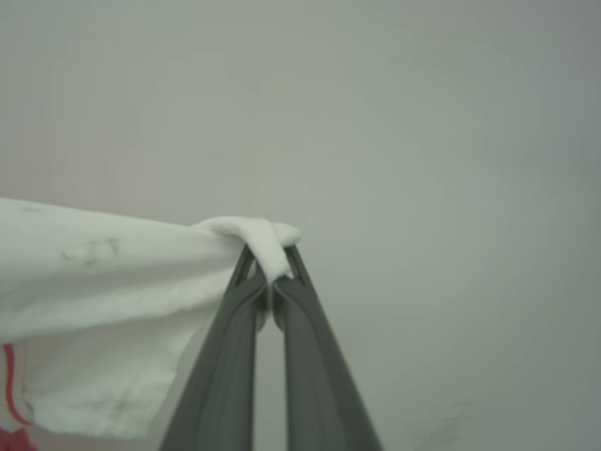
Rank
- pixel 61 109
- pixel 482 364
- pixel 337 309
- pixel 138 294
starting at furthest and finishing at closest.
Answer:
pixel 482 364 > pixel 337 309 > pixel 61 109 > pixel 138 294

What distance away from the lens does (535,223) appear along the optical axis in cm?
35.9

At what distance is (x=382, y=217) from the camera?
0.310 meters

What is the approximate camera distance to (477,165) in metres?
0.323

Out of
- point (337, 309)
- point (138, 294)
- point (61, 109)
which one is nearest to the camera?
point (138, 294)

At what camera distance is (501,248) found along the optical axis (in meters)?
0.354

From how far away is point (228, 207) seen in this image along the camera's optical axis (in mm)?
272

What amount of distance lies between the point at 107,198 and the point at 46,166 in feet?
0.175

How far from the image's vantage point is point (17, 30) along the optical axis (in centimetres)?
19.9

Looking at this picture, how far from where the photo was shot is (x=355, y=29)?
0.307m

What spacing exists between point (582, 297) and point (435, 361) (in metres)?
0.213

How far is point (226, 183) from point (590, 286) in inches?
18.36

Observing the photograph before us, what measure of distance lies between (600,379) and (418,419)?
0.301 meters

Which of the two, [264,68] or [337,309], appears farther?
[337,309]

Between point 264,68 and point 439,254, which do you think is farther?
point 439,254

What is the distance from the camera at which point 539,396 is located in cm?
43.0

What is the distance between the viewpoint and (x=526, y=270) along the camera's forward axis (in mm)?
370

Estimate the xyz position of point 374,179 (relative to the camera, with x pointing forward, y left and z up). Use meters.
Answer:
(0.298, -0.070, 0.044)

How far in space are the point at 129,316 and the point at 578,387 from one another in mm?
602

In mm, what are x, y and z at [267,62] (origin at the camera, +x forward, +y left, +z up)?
(261, 28, 141)

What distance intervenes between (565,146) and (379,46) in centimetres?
25.3

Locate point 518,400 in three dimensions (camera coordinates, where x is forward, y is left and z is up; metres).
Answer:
(0.421, -0.289, -0.232)
